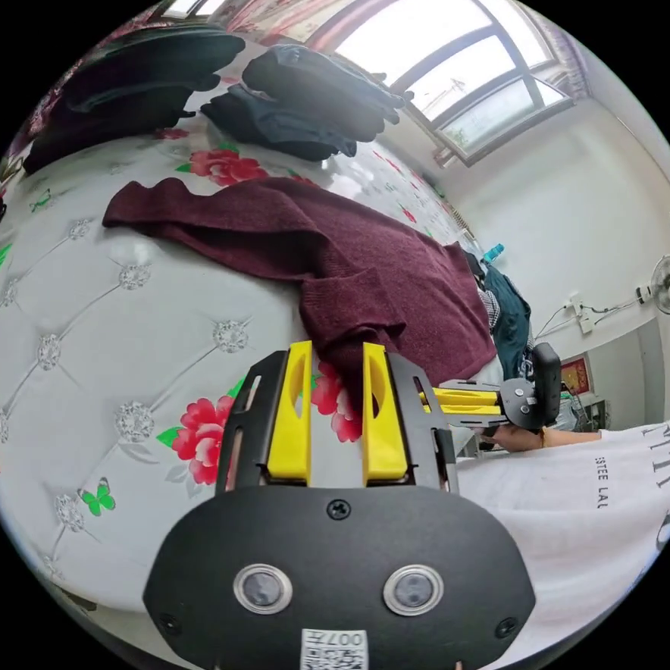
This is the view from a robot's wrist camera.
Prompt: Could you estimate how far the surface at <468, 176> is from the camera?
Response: Depth: 139.5 centimetres.

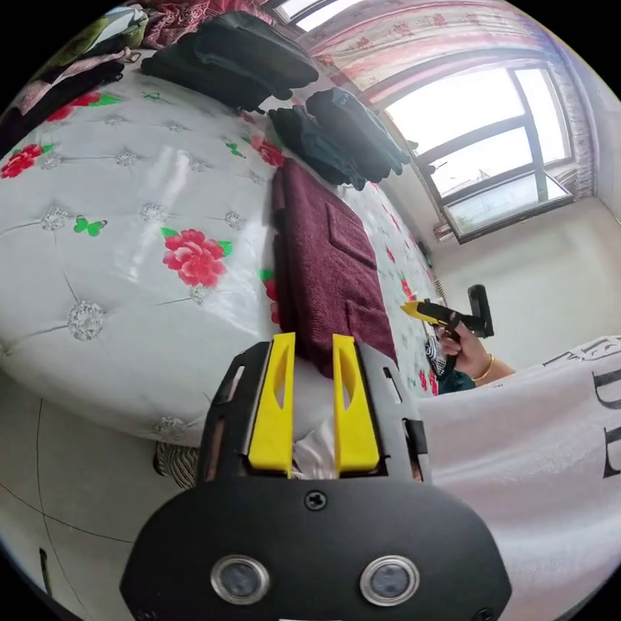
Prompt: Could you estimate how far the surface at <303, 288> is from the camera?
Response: Depth: 25.7 centimetres.

